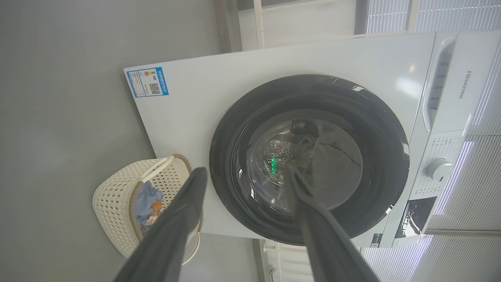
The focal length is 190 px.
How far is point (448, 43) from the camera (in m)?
0.339
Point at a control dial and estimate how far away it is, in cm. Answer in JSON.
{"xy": [438, 169], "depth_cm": 44.2}
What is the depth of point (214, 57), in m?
0.427
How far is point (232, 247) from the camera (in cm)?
137.2
